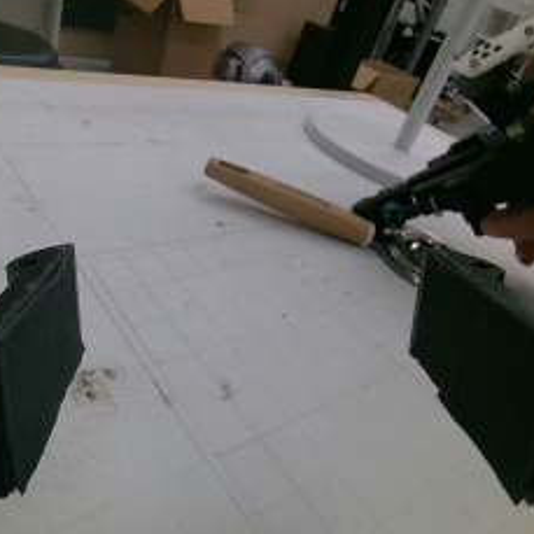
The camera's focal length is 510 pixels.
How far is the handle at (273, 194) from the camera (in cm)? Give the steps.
Real span ≈ 12.3 cm
Edges: (206, 165), (371, 237)
Span in the image = √((371 - 206)² + (237 - 165)²) = 180 px
Distance = focal length · real span / span in the image = 510 · 12.3 / 180 = 34.9 cm
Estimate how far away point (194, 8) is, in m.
2.101
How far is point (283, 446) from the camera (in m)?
0.198
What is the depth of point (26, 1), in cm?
186.8
